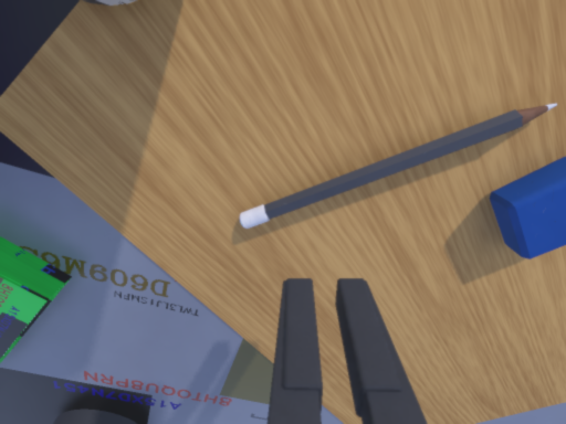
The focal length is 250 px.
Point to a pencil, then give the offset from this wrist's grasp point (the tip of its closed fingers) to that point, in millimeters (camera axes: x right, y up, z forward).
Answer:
(395, 165), offset (34, 48, 19)

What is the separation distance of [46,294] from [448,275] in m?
0.229

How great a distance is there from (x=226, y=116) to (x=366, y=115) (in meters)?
0.059

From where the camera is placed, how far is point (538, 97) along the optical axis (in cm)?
10.2

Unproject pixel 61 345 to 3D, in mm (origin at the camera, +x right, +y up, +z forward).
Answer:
(-166, -100, 191)

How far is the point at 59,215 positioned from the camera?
135 millimetres

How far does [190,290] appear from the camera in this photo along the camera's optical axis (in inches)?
6.25

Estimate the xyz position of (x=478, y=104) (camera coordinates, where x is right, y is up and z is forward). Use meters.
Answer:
(0.080, 0.044, 0.104)

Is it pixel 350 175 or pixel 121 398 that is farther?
pixel 121 398

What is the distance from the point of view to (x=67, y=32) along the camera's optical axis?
0.095 m

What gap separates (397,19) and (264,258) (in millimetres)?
121

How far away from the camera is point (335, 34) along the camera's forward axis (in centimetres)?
9.4

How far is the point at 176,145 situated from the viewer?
0.114m

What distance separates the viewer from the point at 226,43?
3.76 inches

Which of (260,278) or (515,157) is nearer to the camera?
(515,157)

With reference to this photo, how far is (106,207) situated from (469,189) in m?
0.180

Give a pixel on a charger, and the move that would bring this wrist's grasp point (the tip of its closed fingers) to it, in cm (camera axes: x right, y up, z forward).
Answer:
(533, 211), offset (9.4, 2.8, 2.0)

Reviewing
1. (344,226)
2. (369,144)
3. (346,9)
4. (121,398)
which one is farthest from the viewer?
(121,398)

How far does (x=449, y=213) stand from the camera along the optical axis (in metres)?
0.129
